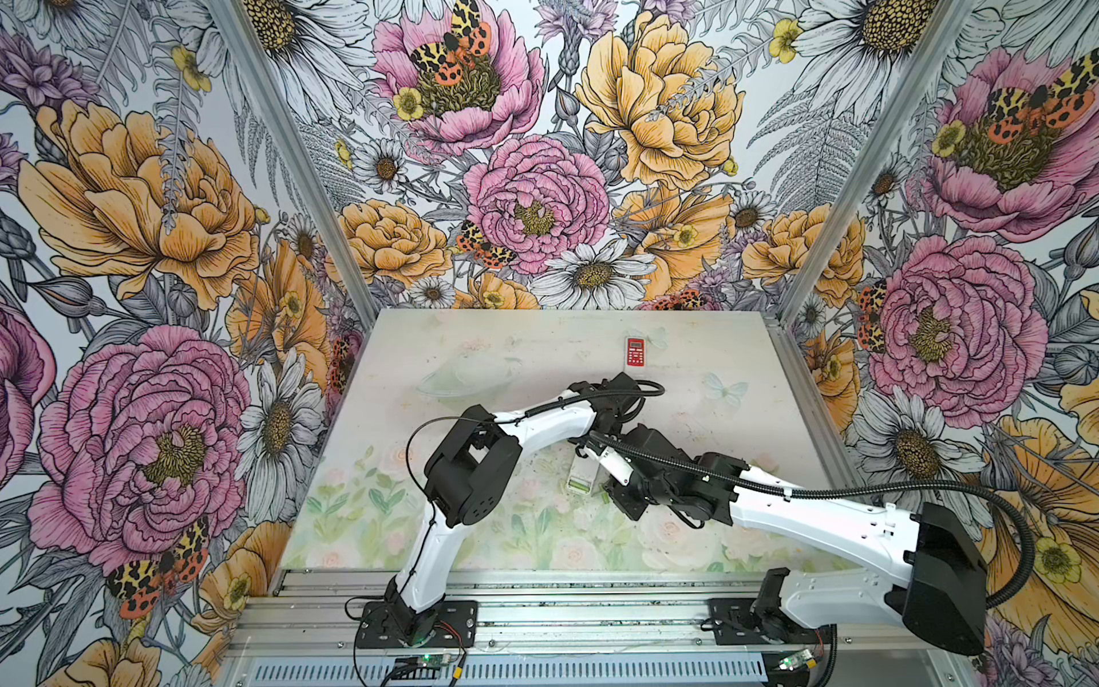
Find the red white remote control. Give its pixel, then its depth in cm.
(635, 346), 115.3 cm
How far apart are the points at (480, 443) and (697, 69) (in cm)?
78.0
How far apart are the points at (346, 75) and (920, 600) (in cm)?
113.4
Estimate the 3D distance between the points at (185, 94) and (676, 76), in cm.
81.0
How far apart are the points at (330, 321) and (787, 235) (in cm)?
115.2
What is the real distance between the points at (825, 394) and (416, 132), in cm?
114.1
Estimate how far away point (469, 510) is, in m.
0.528
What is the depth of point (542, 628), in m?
0.768
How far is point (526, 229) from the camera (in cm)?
106.4
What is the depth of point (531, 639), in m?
0.744
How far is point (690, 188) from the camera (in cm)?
99.1
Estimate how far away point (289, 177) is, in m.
0.903
